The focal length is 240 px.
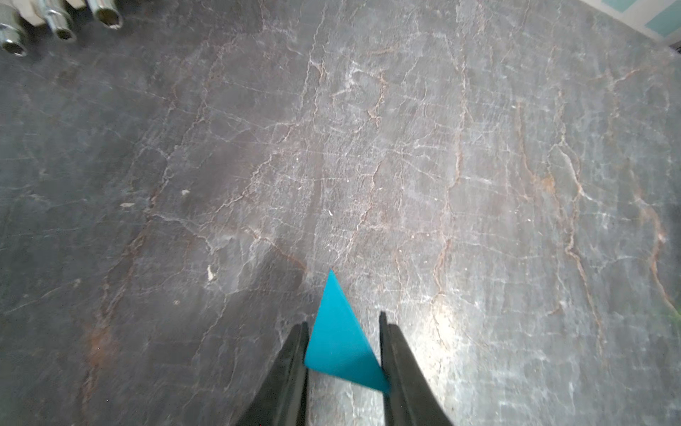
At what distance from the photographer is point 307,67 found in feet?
0.57

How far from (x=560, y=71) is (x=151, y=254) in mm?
334

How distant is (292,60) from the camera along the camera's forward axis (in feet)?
0.57

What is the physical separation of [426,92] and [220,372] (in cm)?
21.0

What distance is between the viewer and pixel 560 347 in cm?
14.2

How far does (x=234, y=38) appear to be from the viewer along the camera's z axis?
6.74 inches

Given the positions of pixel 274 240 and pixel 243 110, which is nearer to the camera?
pixel 274 240

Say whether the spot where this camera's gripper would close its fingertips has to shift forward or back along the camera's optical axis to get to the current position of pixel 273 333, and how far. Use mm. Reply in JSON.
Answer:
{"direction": "forward", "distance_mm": 28}

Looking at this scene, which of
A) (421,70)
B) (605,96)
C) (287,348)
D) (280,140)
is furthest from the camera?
(605,96)

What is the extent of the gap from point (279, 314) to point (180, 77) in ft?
0.51

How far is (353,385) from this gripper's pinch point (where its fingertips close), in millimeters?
45

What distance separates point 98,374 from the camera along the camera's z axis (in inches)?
4.31

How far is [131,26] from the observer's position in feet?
0.53

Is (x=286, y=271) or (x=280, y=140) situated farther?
(x=280, y=140)

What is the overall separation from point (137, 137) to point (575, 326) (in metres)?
0.29

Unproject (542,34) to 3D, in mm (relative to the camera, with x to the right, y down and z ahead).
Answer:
(185, -149, 220)

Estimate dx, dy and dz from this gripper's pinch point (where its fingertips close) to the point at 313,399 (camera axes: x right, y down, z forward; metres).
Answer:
(-0.015, 0.039, 0.023)

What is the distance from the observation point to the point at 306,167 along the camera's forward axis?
0.15m

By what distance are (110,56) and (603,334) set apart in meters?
0.35

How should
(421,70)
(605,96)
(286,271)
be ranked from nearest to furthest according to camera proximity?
(286,271) < (421,70) < (605,96)

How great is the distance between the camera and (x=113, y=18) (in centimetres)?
14.0

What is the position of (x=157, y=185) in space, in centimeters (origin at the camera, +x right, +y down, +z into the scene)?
(-10.7, -1.2, 13.6)

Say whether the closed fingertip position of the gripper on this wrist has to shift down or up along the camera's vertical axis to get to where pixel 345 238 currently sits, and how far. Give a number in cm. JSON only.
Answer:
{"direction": "up", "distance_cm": 3.3}

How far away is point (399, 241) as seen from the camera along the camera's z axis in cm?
14.7

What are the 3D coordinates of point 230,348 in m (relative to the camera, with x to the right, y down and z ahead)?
(-0.057, 0.066, 0.119)

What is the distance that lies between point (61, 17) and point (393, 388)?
9.43 inches

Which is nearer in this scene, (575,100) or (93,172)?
(93,172)
